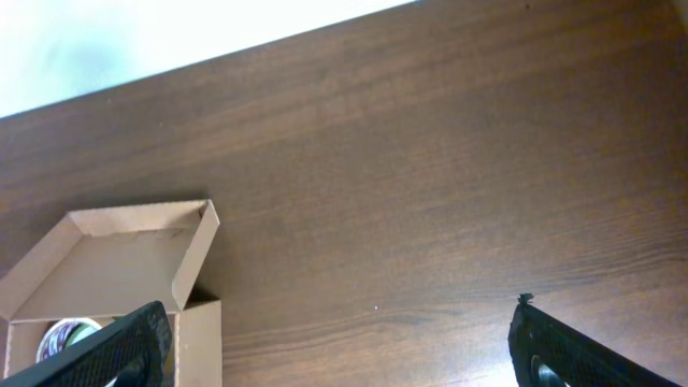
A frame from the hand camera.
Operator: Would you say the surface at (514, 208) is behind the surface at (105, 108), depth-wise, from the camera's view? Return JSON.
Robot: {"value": false}
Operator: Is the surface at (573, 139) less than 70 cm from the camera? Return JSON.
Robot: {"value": true}
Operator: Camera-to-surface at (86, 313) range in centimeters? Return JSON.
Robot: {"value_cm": 35.6}
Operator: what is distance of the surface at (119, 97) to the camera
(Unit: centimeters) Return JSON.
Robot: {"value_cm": 51.6}
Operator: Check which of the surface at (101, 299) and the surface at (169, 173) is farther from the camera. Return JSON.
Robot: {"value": "surface at (169, 173)"}
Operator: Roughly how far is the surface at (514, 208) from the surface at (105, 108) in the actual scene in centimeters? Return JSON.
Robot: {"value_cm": 59.1}
